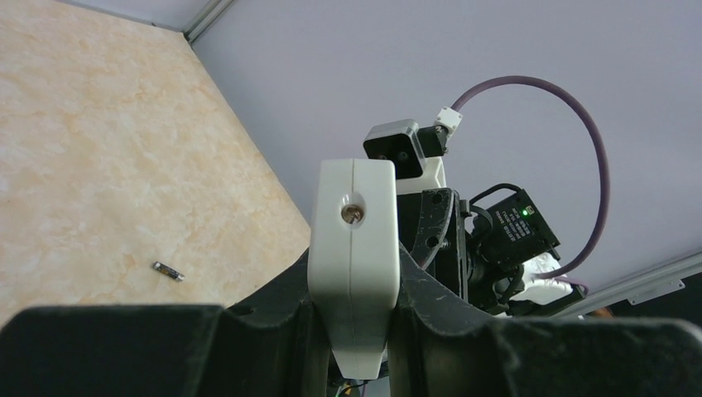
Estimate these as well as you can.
Distance, the surface at (35, 117) to the surface at (240, 112) (cm)? Digits only. Answer: 48.2
What is the true 3D distance from the surface at (211, 143) to the surface at (425, 92) (cm)? Digits only. Answer: 45.6
How far away from the viewer does the surface at (375, 217) sit (cm)? Digits only. Answer: 8.0
